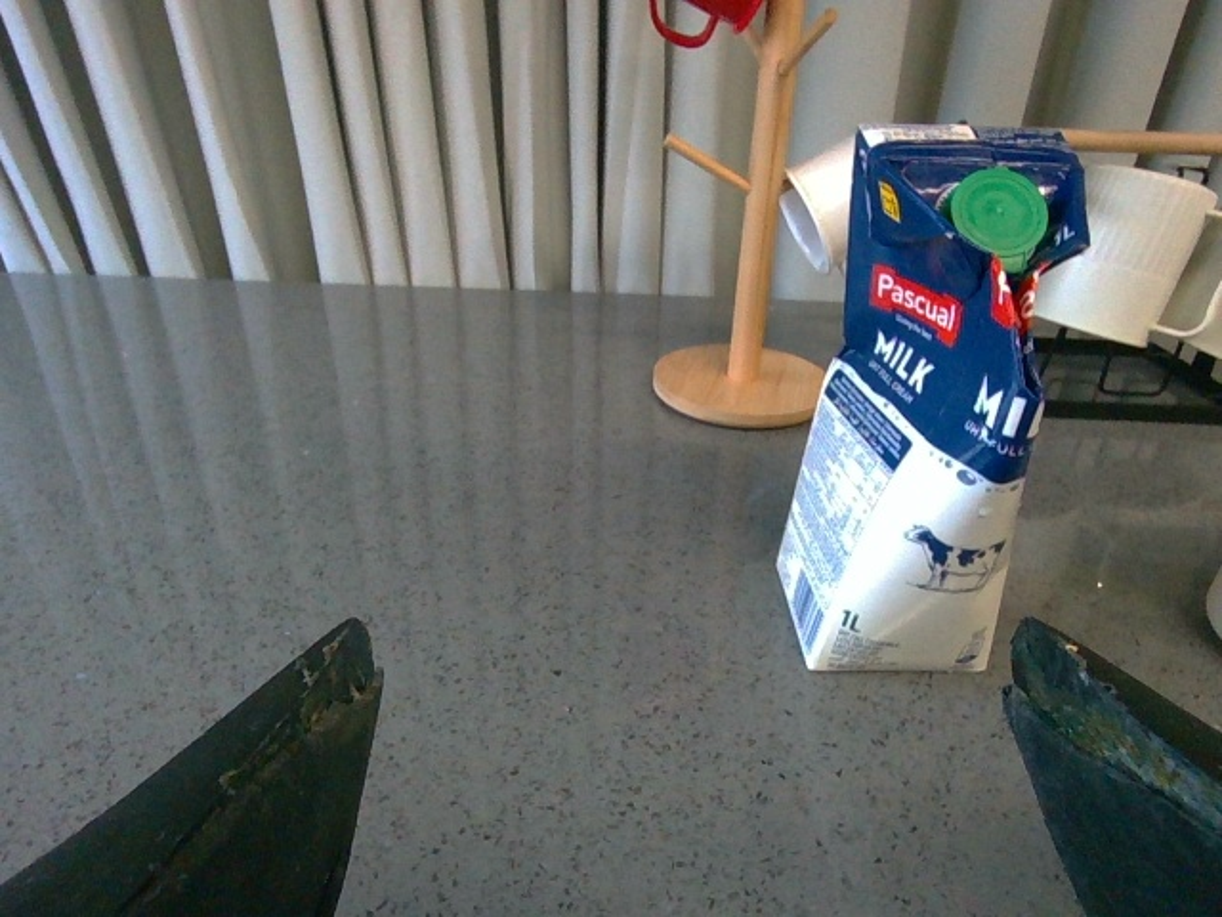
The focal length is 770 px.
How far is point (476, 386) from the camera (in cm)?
53.0
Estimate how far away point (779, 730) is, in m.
0.274
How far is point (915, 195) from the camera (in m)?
0.231
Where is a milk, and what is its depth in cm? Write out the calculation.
Location: (930, 411)
Edge pixels: (884, 669), (984, 128)
Span in pixels = √((984 − 884)² + (669 − 128)²) = 550 px
Actual span ≈ 19.4 cm
Depth = focal length × actual span / span in pixels = 770 × 19.4 / 550 = 27.2 cm
